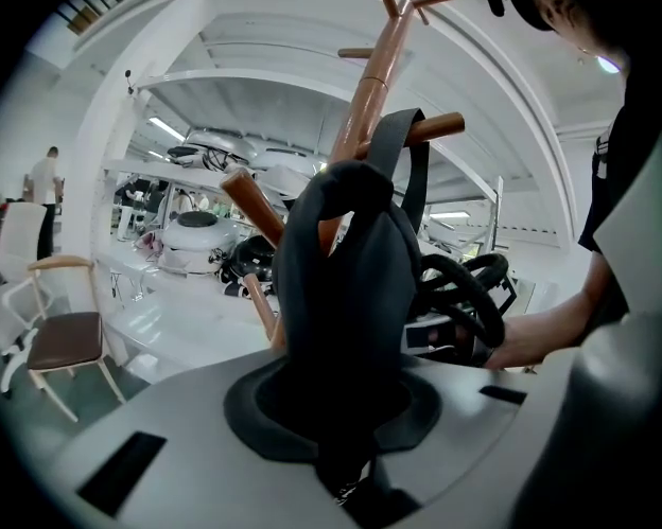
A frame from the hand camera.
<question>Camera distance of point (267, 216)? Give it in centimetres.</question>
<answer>10.3 cm.</answer>
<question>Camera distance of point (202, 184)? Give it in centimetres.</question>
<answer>42.3 cm.</answer>
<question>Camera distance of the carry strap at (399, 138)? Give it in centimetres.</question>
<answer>9.5 cm.</answer>
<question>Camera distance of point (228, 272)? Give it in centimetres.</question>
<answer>69.1 cm.</answer>
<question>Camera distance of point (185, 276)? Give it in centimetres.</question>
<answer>57.9 cm.</answer>
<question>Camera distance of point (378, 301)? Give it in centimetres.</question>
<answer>7.6 cm.</answer>
